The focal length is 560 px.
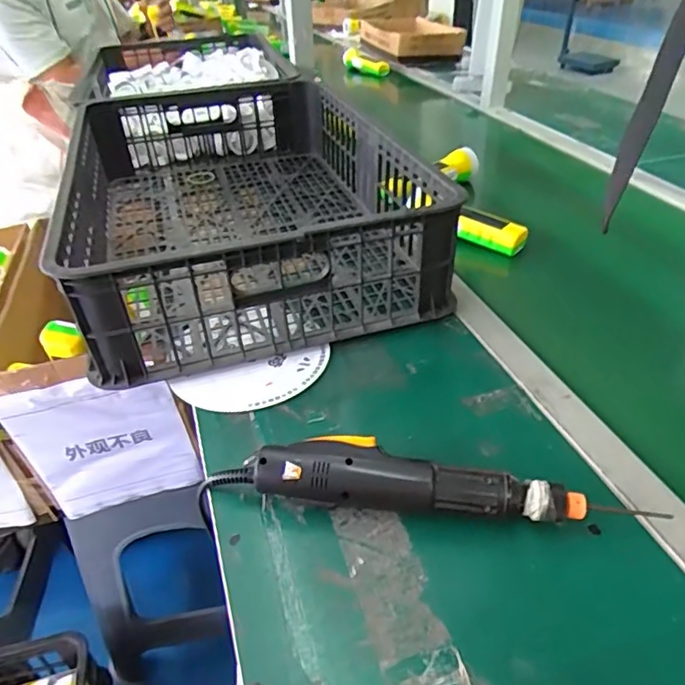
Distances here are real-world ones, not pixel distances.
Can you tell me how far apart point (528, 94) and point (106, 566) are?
144.6 cm

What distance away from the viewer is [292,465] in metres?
0.42

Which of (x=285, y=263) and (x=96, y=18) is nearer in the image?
(x=285, y=263)

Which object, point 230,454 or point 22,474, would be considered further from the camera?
point 22,474

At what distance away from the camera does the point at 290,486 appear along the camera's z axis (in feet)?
1.37

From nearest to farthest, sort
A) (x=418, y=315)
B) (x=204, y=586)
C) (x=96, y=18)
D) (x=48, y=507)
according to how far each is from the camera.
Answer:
(x=418, y=315)
(x=48, y=507)
(x=204, y=586)
(x=96, y=18)

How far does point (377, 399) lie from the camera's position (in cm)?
53.2

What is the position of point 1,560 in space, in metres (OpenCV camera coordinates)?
(-0.734, 0.468, 1.199)

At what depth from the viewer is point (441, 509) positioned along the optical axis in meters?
0.40

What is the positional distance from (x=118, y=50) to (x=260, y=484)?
4.195ft

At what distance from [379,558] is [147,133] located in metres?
0.85

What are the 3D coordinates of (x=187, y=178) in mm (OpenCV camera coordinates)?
(-263, -278, 948)

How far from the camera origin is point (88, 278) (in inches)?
18.32

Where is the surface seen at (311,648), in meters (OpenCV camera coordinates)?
(-0.020, 0.193, 0.351)

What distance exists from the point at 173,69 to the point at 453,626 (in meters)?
1.34

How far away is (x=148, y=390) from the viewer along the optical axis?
0.64 m

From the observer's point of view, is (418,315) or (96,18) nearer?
(418,315)

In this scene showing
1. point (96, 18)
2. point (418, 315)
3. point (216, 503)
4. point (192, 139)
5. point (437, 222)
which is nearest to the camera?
point (216, 503)

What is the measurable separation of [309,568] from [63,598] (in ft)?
3.52

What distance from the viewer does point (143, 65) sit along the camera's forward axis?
1315 mm

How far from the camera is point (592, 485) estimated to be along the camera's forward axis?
441 mm

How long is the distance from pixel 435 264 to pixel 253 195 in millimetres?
421

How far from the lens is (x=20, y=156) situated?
1100 millimetres
